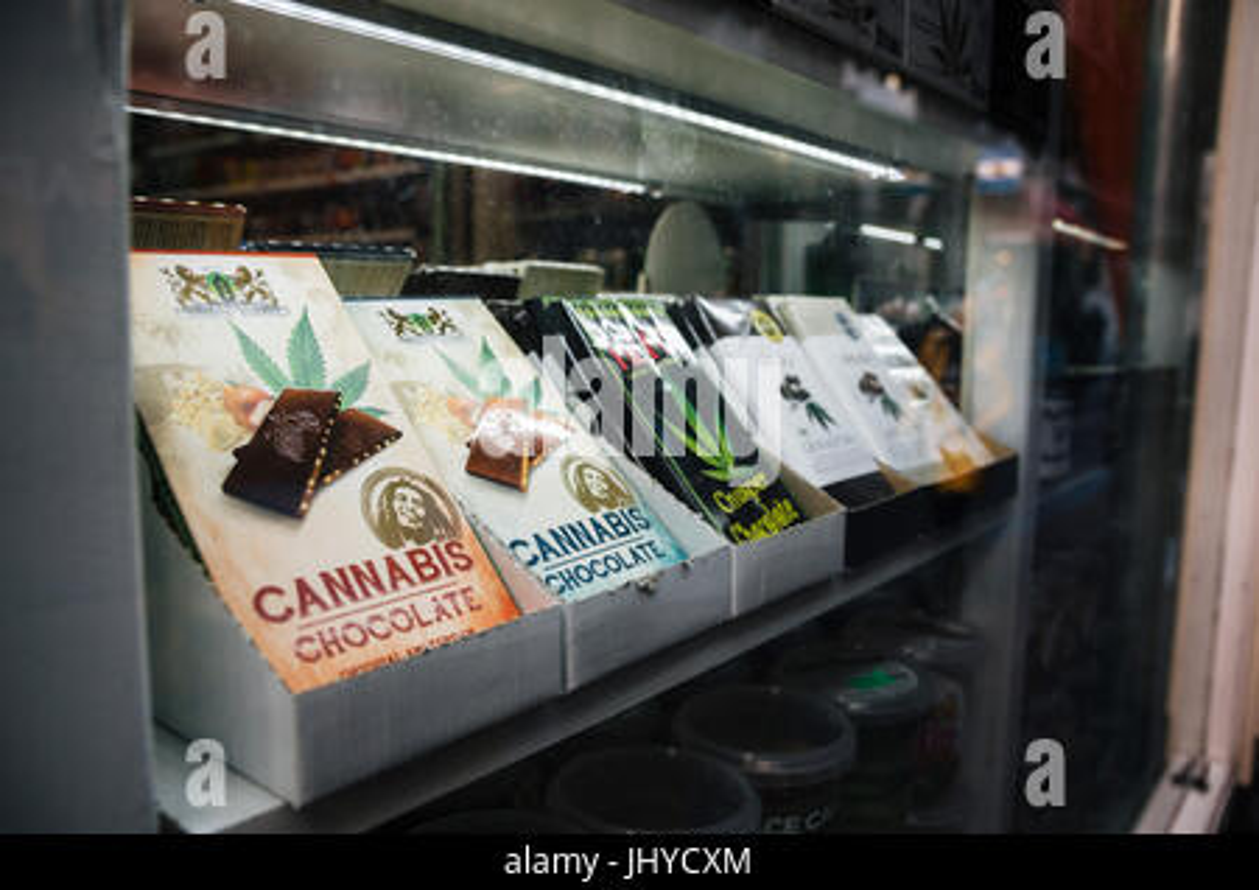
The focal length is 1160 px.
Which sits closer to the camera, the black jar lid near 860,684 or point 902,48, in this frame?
Point 902,48.
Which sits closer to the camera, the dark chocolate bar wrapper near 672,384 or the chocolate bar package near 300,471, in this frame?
The chocolate bar package.
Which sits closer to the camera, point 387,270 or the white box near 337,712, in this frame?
The white box near 337,712.
